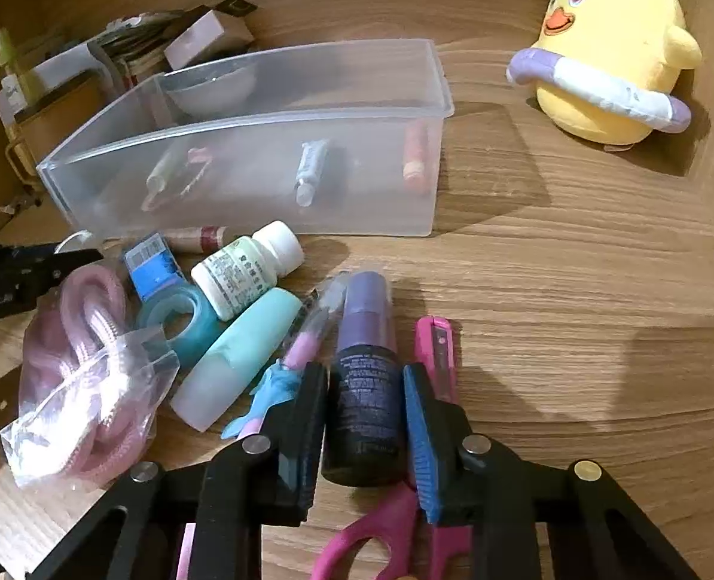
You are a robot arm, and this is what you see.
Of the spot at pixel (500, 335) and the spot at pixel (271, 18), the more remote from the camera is the spot at pixel (271, 18).
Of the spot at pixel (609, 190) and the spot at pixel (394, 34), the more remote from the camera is the spot at pixel (394, 34).
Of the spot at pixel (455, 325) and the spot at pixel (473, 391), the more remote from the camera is the spot at pixel (455, 325).
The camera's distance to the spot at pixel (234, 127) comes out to 15 centimeters.
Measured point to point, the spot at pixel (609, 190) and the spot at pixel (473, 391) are 19 centimeters apart.
